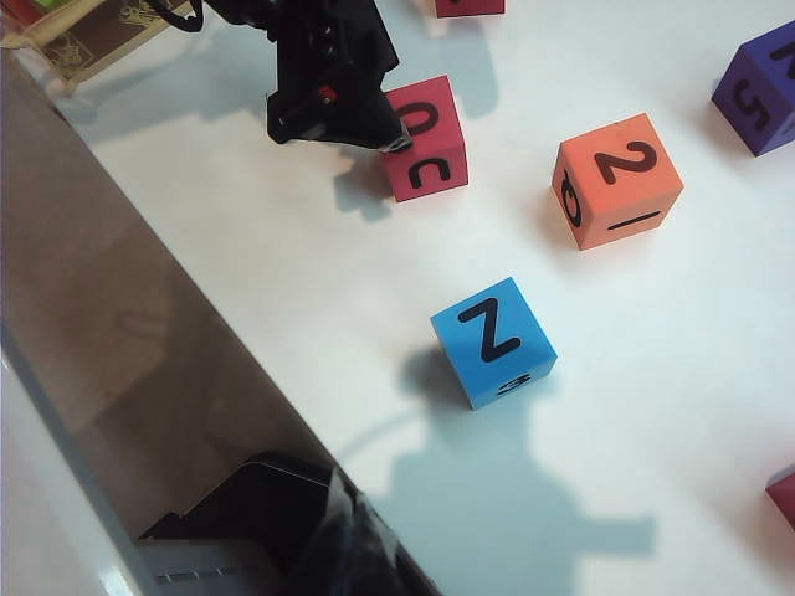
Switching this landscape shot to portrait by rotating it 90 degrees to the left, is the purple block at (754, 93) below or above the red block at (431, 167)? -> above
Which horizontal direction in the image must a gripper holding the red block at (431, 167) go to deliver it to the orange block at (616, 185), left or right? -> right
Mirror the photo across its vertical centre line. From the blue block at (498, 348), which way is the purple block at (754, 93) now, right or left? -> left
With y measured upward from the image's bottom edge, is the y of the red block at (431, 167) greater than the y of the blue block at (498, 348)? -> yes
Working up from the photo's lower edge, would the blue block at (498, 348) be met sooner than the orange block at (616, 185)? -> yes
